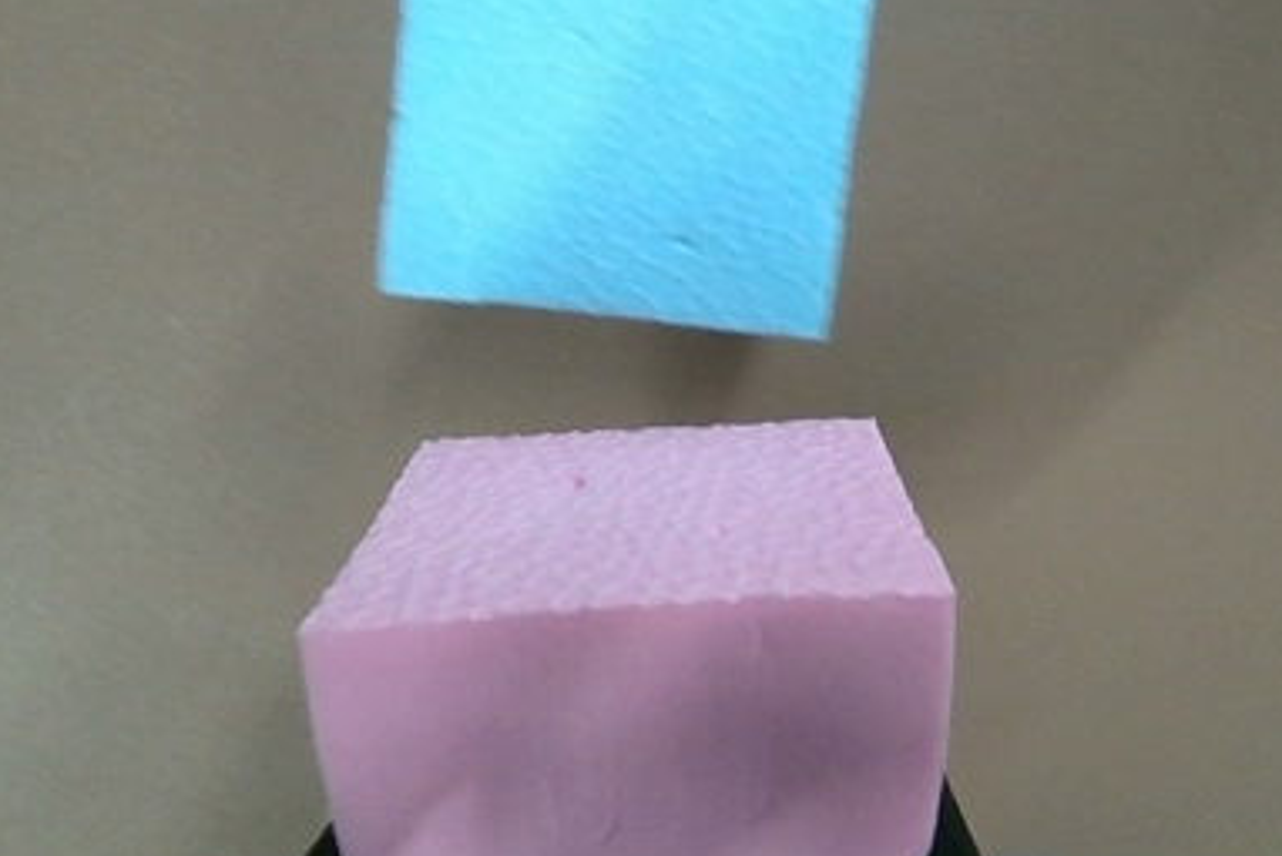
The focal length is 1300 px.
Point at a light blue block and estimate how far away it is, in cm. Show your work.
Pixel: (635, 31)
Endpoints: (400, 57), (859, 120)
Apparent size = √((859 − 400)² + (120 − 57)²) = 463 px
Real size ≈ 5.8 cm
Distance from the camera = focal length × real size / apparent size = 1300 × 5.8 / 463 = 16.3 cm
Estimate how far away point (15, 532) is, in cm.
23.0
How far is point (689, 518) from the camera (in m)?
0.135
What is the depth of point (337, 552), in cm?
23.6
